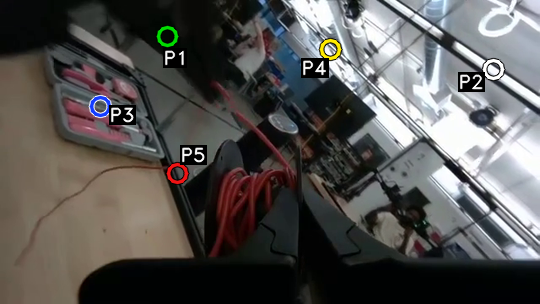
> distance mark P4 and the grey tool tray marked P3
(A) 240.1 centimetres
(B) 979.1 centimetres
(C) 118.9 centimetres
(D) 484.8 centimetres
(D)
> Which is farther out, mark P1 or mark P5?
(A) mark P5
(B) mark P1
(A)
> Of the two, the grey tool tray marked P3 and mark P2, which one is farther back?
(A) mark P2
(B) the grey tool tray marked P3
(A)
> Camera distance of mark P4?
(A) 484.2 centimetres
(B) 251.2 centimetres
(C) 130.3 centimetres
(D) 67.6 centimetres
(A)
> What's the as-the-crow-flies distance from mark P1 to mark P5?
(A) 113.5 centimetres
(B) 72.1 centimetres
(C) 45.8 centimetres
(C)
